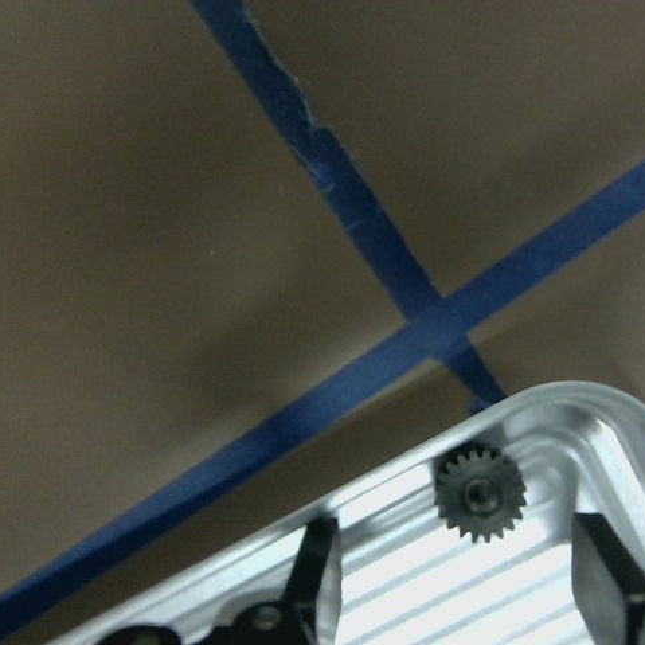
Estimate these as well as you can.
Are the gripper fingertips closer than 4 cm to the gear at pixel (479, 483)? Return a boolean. True
